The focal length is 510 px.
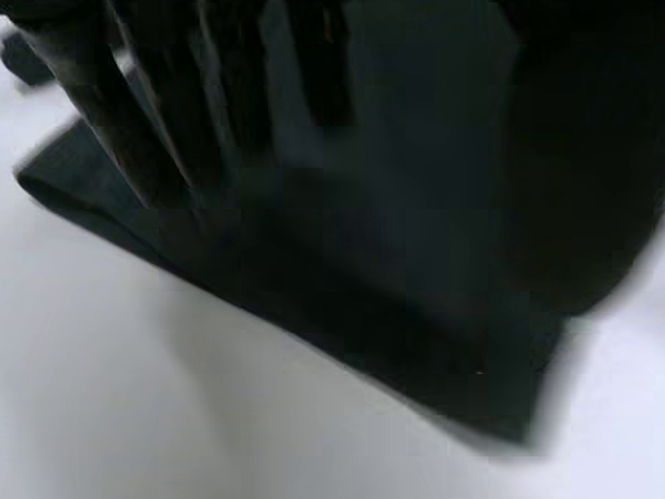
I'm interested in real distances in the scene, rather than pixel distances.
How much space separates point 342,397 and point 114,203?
15.7cm

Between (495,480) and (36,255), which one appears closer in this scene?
(495,480)

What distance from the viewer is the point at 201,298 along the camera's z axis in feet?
0.752

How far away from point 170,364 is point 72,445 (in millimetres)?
50

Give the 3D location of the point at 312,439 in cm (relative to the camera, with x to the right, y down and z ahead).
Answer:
(-0.8, 7.4, 19.3)

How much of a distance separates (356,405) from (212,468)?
6.1 cm

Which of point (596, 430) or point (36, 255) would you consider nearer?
point (596, 430)

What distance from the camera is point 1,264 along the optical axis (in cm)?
25.2

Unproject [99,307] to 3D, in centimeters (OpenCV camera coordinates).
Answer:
(-10.9, 2.7, 23.3)

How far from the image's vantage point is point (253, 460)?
192 millimetres

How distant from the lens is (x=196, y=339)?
21.9cm

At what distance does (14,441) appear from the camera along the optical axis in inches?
8.08

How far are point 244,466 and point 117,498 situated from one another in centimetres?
5.1

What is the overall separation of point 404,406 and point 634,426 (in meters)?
0.084

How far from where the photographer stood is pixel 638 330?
0.198 m

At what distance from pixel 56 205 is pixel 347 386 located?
18.5 cm

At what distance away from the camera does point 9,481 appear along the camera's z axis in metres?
0.197

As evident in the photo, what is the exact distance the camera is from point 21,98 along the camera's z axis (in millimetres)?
319

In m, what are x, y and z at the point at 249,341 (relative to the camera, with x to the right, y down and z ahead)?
(-0.036, 0.039, 0.216)

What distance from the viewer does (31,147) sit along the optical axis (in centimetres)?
29.3
